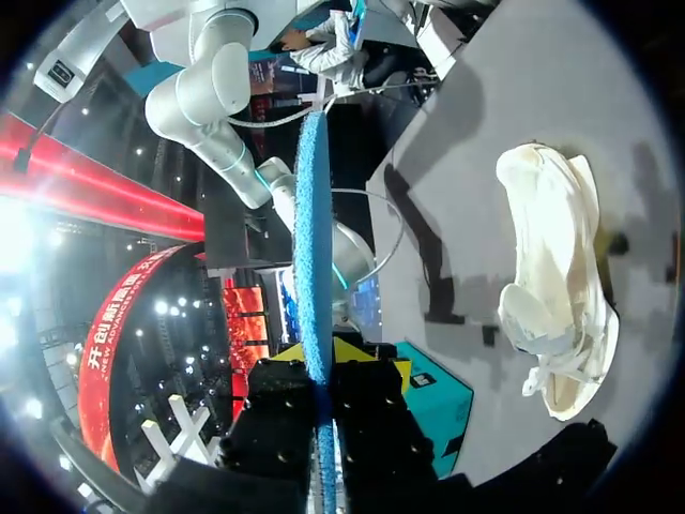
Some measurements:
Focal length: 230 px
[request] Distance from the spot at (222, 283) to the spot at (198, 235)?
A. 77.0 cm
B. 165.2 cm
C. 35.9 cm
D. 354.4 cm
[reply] B.
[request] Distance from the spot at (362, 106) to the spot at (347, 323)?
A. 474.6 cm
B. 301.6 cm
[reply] B.
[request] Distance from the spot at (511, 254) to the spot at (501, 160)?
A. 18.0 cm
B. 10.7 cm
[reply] A.
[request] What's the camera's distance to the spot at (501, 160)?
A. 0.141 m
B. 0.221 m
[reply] A.
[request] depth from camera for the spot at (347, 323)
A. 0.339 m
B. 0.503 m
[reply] A.
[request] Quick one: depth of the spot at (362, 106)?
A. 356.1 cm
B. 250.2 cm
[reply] B.
